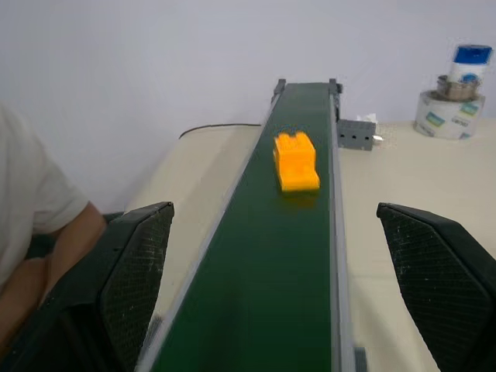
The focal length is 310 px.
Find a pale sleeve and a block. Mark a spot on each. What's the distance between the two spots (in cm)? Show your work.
Pale sleeve: at (35, 210), depth ≈ 54.8 cm
Block: at (294, 160), depth ≈ 24.6 cm
Offset in the image plane ≈ 42.6 cm
Depth offset = 54.8 − 24.6 = 30.2 cm
Straight-line distance = √(offset in the image plane² + depth offset²) = √(42.6² + 30.2²) = 52.2 cm
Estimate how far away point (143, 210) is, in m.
0.091
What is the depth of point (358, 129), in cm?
46.5
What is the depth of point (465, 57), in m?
0.447
